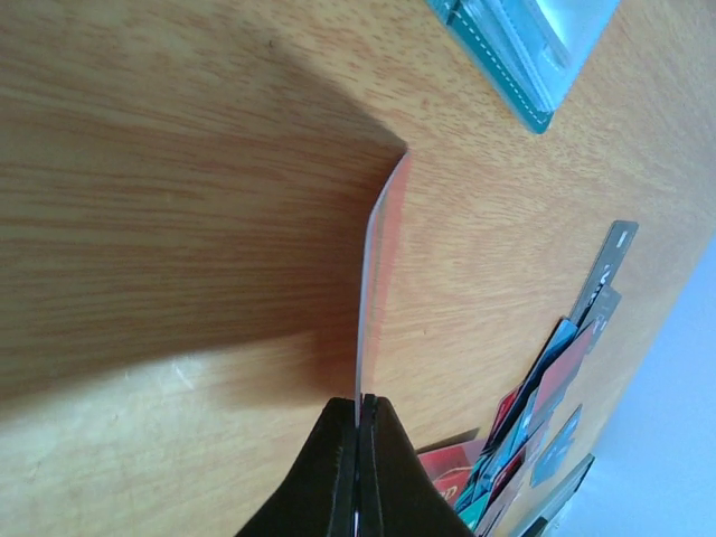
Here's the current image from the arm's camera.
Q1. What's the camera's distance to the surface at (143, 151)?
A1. 6.8 centimeters

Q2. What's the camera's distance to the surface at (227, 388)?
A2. 10.1 centimeters

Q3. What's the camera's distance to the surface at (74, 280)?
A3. 6.9 centimeters

